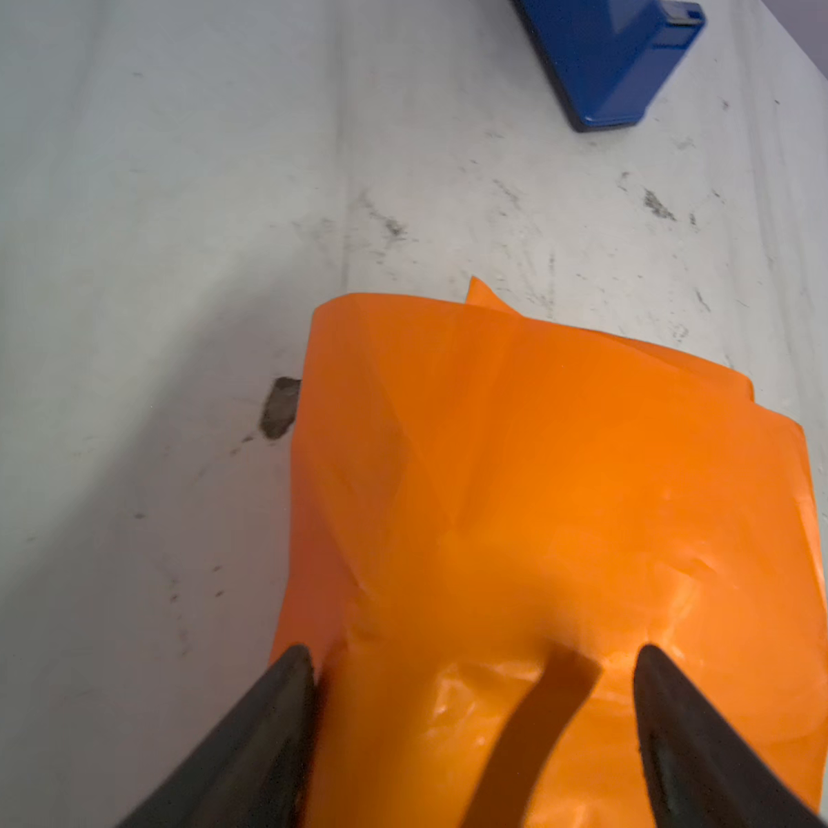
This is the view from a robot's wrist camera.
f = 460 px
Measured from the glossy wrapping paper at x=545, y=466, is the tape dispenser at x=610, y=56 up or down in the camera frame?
up
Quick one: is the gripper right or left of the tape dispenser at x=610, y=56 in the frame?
left
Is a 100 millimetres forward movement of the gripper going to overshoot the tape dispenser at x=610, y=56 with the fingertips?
no
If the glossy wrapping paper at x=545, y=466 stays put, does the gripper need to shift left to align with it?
no
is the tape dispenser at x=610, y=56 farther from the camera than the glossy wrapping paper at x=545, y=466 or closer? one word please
farther
